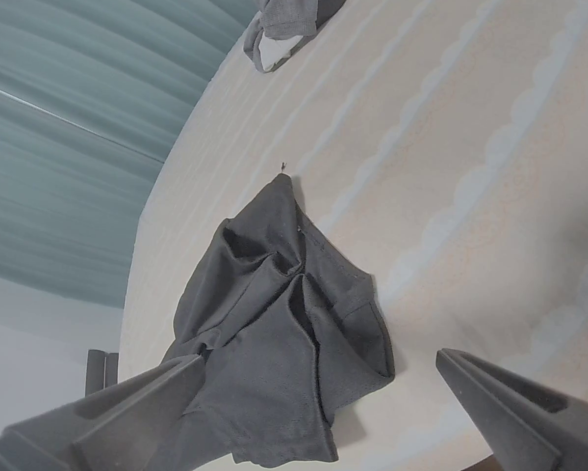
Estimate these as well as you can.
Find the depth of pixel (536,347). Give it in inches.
3.0 inches.
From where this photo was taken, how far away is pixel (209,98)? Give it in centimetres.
88.5 centimetres.
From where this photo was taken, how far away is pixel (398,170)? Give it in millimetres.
157 millimetres.
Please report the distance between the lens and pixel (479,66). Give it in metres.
0.124 metres.
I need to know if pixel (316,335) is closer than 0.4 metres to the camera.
Yes.
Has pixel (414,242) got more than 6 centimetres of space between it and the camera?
Yes.
